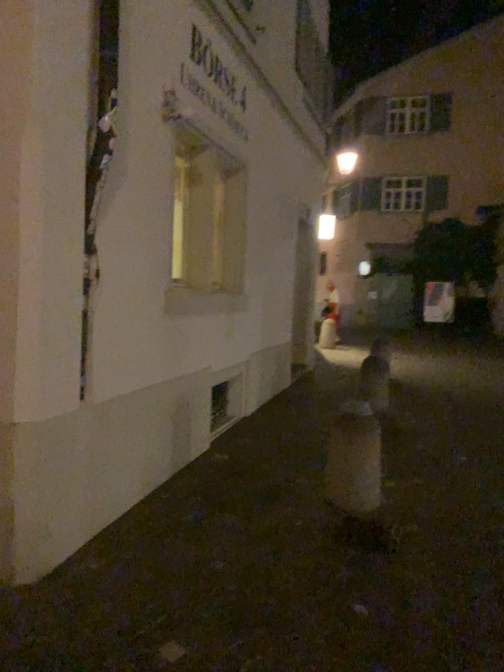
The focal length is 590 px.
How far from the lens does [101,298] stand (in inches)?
130

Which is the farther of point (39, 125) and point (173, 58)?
point (173, 58)

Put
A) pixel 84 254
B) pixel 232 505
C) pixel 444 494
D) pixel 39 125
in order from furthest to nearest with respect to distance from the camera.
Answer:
1. pixel 444 494
2. pixel 232 505
3. pixel 84 254
4. pixel 39 125

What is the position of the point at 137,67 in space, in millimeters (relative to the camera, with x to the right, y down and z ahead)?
(-688, -1613, 3537)

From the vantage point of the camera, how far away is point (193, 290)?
192 inches

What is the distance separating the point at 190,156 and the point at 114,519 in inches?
113

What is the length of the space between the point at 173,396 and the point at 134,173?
1.65 m

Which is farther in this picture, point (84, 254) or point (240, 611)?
point (84, 254)

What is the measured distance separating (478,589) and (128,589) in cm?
180

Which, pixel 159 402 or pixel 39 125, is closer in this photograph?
pixel 39 125

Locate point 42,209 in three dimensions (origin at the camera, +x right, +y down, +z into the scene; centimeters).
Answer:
(-97, -59, 275)

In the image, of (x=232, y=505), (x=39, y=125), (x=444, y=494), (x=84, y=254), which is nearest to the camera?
(x=39, y=125)

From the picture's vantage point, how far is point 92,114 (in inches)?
121

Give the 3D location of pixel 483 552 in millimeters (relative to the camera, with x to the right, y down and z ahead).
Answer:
(1383, 1296, 3573)

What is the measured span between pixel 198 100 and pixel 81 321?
2.34m

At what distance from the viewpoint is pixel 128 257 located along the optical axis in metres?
3.61

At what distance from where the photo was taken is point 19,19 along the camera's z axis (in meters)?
2.67

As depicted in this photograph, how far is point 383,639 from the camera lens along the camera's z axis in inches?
104

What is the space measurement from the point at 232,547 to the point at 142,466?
3.04 ft

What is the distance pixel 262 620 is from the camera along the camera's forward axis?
268 cm

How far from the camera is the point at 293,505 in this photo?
403 centimetres

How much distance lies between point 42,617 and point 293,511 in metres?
1.80

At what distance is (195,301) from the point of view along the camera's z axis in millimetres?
4755
